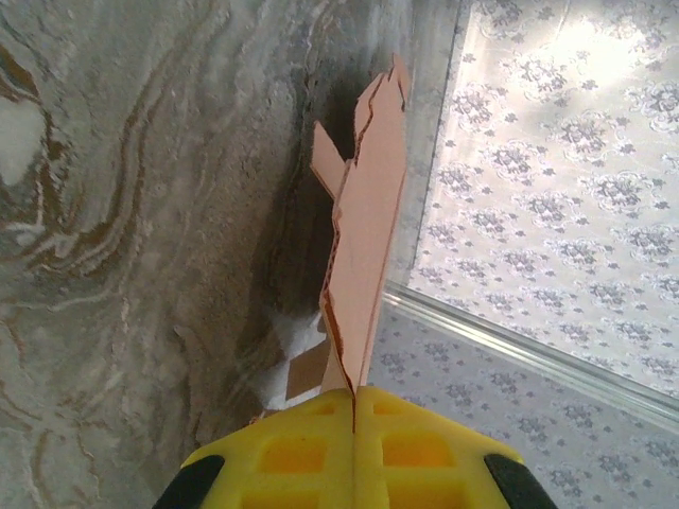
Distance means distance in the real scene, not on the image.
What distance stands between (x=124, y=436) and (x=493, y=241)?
57.5cm

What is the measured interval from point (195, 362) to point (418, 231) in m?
0.504

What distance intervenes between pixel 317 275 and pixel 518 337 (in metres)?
0.581

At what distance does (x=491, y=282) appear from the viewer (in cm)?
71.7

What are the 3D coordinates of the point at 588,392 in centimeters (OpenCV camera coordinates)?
(43.8, 24.8, 74.1)

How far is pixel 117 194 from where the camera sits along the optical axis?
0.449 feet

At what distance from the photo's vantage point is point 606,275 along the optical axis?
59.3cm

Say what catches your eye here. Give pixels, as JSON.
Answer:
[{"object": "sheet", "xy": [366, 223]}]

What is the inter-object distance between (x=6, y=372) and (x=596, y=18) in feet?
1.649

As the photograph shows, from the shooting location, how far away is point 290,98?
0.207 metres

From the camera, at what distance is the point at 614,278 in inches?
23.18

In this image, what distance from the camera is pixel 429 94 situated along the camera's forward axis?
0.430 m

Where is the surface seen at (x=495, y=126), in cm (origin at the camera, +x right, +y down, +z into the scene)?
(18.7, -15.9, 51.1)

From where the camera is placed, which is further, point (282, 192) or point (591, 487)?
point (591, 487)

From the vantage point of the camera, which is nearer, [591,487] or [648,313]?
[648,313]

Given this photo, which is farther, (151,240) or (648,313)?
(648,313)

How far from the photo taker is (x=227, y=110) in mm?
170

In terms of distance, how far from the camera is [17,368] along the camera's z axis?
127 millimetres
